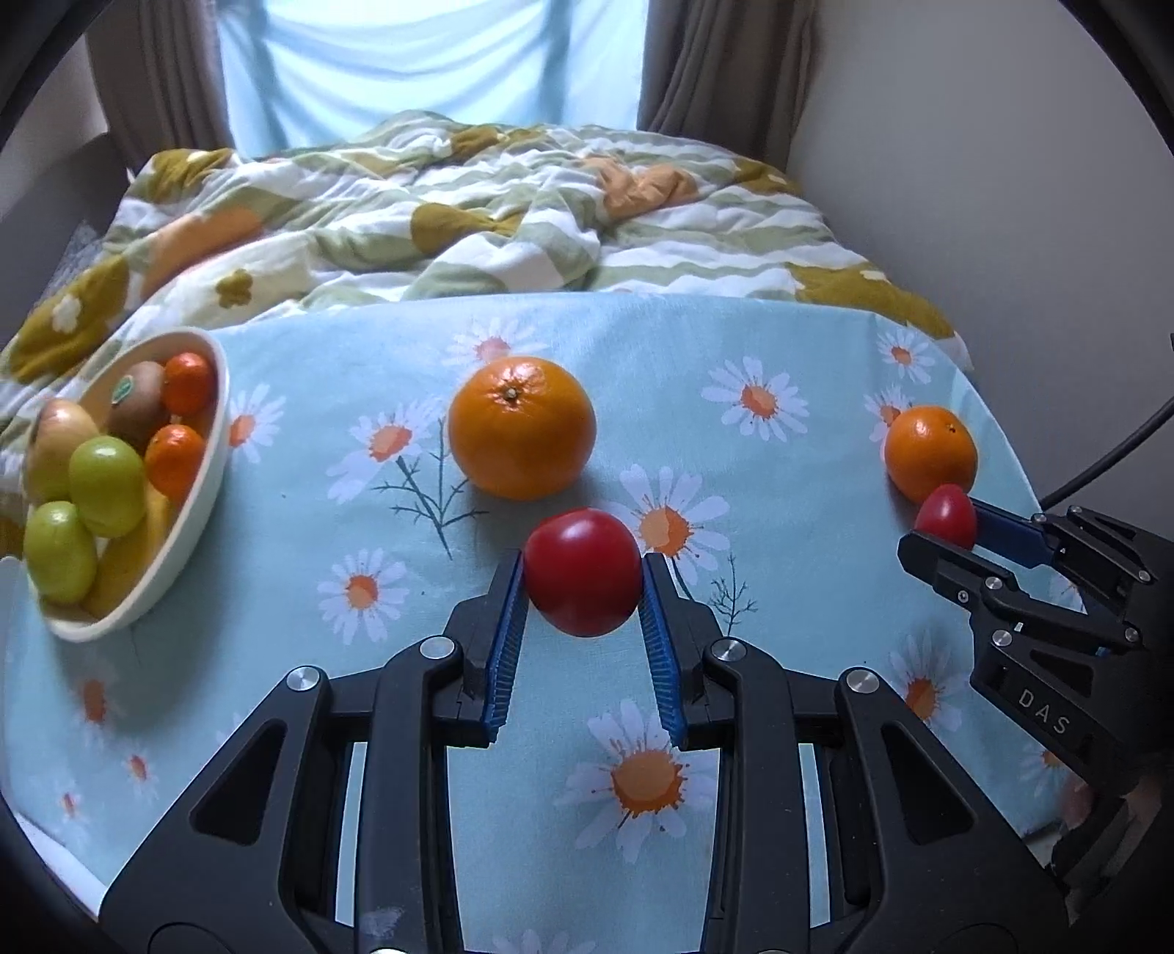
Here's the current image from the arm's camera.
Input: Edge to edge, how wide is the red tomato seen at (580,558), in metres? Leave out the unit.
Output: 0.029
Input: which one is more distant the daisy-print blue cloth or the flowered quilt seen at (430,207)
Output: flowered quilt
